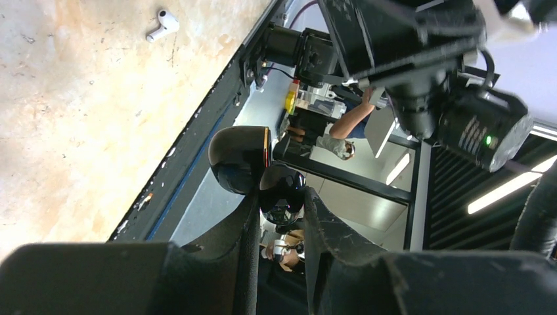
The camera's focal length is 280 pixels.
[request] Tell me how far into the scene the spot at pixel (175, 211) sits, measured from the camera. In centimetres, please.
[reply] roughly 37.9 centimetres
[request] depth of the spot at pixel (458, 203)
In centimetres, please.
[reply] roughly 374.1 centimetres
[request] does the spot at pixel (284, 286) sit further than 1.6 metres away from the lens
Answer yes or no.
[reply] no
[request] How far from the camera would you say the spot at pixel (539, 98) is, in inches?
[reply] roughly 29.4 inches
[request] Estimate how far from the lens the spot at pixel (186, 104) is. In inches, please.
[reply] roughly 12.9 inches
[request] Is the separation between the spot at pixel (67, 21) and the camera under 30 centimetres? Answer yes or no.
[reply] yes
